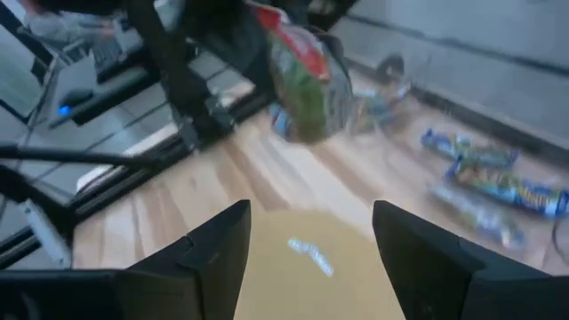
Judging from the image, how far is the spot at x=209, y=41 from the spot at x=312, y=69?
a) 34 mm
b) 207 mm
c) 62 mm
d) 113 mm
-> c) 62 mm
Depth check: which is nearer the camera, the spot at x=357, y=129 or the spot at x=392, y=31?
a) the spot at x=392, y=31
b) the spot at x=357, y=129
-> b) the spot at x=357, y=129
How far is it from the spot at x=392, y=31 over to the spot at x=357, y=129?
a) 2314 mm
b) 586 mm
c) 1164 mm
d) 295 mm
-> a) 2314 mm
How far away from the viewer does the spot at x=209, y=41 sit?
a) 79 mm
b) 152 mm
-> b) 152 mm
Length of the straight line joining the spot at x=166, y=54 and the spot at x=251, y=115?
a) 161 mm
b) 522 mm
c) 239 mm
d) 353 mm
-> c) 239 mm
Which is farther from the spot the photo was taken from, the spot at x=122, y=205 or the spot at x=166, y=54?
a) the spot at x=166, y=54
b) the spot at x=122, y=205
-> b) the spot at x=122, y=205
